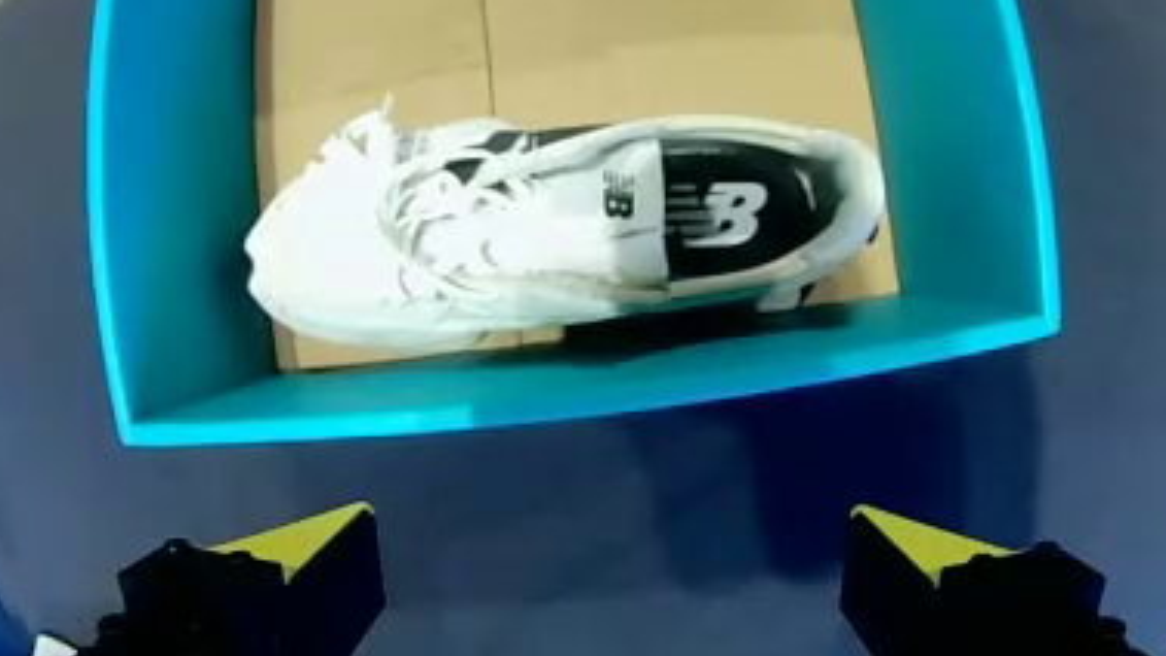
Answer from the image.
How much jaw opening does the white sneaker require?
Roughly 7.2 cm.

what depth is the white sneaker at
Roughly 25.1 cm.

